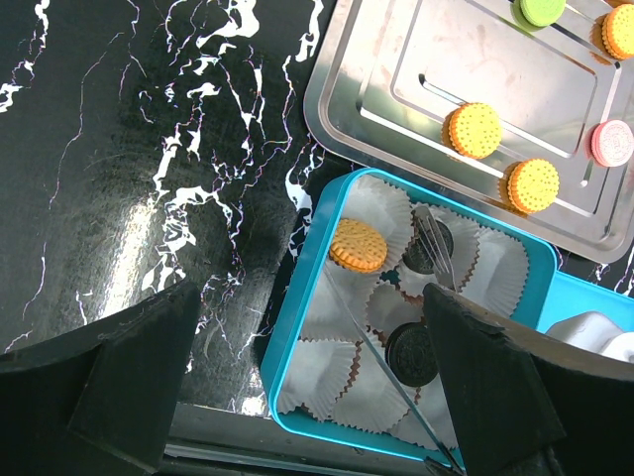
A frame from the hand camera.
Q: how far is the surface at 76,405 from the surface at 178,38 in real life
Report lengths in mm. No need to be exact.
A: 275
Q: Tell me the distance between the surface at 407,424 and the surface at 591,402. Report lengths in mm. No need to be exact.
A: 272
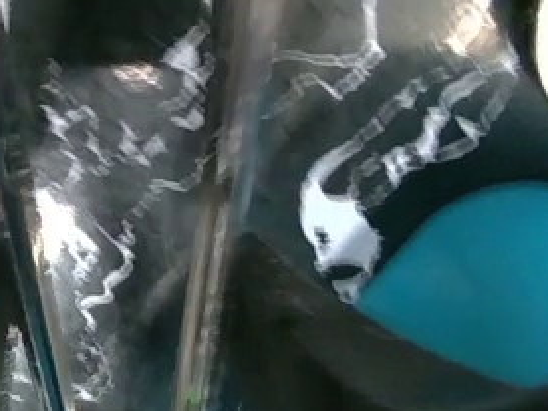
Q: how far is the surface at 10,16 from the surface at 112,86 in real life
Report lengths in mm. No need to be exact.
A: 23
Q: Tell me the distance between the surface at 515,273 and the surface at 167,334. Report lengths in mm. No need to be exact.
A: 80
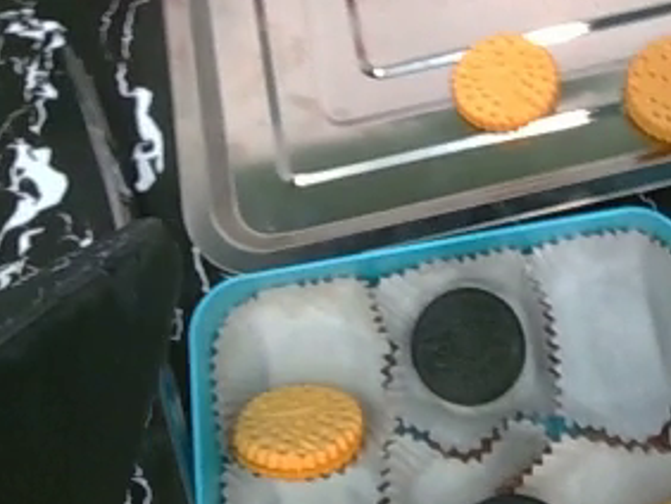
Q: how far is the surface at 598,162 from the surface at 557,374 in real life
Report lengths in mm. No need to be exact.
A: 102
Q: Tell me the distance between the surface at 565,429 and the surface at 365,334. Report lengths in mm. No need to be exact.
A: 87
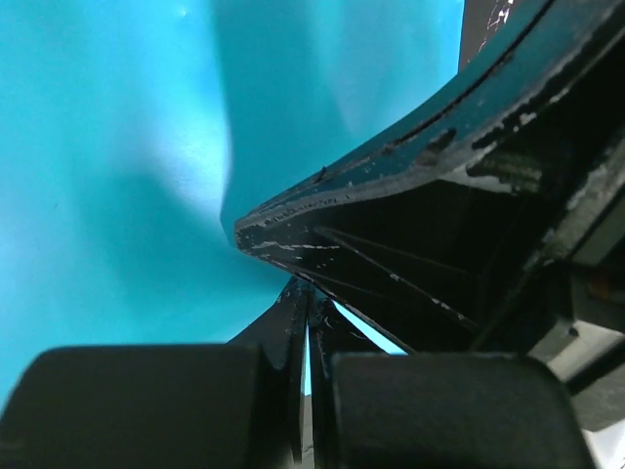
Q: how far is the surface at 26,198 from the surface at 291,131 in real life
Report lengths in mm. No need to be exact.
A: 79
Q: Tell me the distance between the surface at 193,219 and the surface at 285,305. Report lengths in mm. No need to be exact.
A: 41
